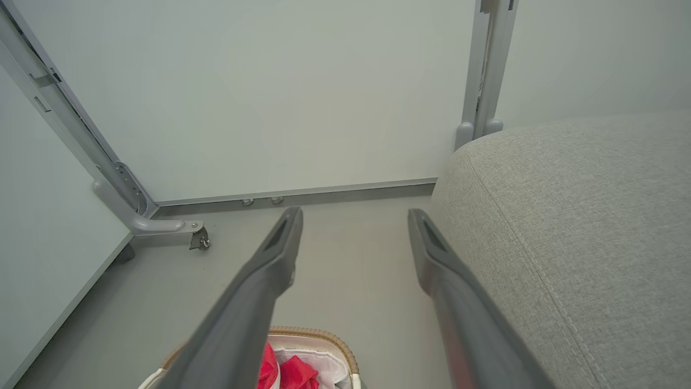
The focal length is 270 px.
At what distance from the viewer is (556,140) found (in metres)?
0.319

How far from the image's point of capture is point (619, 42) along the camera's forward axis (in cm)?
50.0

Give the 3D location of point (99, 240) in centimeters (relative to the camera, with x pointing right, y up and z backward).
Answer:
(-59.2, -11.4, -61.6)

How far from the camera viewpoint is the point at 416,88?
0.583m

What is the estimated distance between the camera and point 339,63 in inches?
21.82

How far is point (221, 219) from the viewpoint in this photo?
824 millimetres

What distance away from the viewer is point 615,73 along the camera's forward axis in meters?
0.538

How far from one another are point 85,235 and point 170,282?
215 mm

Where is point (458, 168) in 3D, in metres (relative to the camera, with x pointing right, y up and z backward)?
(0.160, 0.035, -0.374)

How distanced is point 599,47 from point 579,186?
0.480m

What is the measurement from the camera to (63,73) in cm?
56.9

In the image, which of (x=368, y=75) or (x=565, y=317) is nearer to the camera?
(x=565, y=317)

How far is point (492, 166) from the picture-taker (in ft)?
1.075

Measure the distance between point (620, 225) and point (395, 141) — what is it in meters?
0.488

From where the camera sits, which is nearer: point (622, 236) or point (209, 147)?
point (622, 236)

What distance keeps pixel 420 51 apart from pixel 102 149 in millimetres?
828

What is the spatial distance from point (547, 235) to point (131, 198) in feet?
3.115

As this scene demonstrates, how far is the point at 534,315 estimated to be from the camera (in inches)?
8.08

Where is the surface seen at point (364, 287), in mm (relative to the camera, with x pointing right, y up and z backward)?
(42, -204, -572)

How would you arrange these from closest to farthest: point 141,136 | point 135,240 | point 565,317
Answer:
point 565,317, point 141,136, point 135,240

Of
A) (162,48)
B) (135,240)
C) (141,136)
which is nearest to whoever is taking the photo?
(162,48)

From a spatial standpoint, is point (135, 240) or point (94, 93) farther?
point (135, 240)

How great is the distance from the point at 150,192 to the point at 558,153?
37.77 inches
